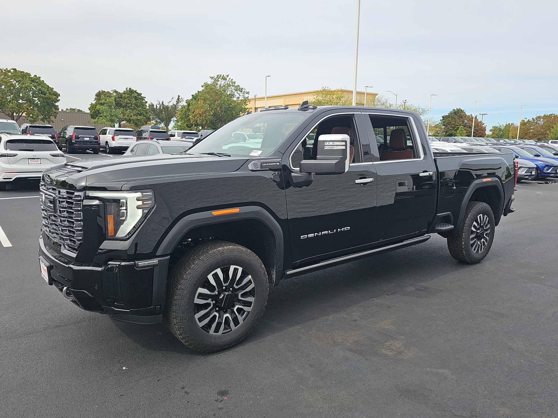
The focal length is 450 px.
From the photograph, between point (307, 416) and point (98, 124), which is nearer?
point (307, 416)

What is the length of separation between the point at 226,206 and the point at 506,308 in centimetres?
316

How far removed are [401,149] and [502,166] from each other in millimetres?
1848

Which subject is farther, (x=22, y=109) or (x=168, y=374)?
(x=22, y=109)

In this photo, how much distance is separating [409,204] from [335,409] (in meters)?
2.77

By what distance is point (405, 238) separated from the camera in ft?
17.0

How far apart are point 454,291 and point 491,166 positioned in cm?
204

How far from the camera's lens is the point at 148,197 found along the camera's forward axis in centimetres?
315

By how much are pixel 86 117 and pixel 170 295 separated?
266ft

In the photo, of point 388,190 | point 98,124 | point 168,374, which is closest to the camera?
point 168,374

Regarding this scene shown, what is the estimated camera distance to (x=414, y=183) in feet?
16.6

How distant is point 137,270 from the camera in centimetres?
314

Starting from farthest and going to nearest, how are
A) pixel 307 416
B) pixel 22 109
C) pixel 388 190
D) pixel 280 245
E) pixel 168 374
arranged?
pixel 22 109
pixel 388 190
pixel 280 245
pixel 168 374
pixel 307 416

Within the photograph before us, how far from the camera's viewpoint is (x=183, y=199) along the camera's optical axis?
3.30 meters

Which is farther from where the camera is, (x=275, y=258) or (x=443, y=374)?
(x=275, y=258)

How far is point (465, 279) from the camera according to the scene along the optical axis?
558 centimetres

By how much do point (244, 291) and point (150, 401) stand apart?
1.09 m

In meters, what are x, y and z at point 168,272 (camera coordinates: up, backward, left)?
(-0.50, -3.50, 0.87)

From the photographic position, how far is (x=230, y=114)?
48.1 meters

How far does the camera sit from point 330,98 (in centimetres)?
4762

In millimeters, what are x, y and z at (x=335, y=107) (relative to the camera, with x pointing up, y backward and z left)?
(1044, -4586, -578)

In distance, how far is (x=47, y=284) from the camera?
5.16 metres

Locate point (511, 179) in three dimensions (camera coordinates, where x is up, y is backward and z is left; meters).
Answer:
(0.43, -6.53, -3.41)
